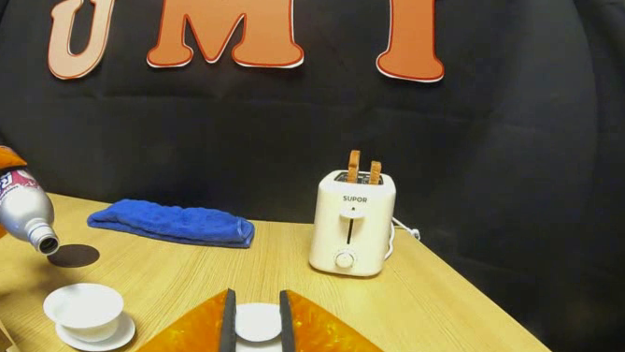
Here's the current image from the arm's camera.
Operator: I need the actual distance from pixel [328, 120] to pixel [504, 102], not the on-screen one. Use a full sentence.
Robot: The distance from pixel [328, 120] to pixel [504, 102] is 15.7 inches.
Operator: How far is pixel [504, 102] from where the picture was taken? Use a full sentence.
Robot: Pixel [504, 102] sits 20.9 inches from the camera.
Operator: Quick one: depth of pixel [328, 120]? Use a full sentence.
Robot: Pixel [328, 120] lies at roughly 23.8 inches from the camera.
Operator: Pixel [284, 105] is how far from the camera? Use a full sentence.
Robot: Looking through the camera, pixel [284, 105] is about 23.7 inches away.
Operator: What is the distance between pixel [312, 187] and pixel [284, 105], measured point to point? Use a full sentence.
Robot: Taking depth into account, pixel [312, 187] and pixel [284, 105] are 8.2 inches apart.
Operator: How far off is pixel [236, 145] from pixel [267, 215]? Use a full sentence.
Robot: The real-world distance between pixel [267, 215] and pixel [236, 145] is approximately 7.7 inches.
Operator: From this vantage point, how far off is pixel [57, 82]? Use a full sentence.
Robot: The z-distance from the camera to pixel [57, 82] is 22.9 inches.
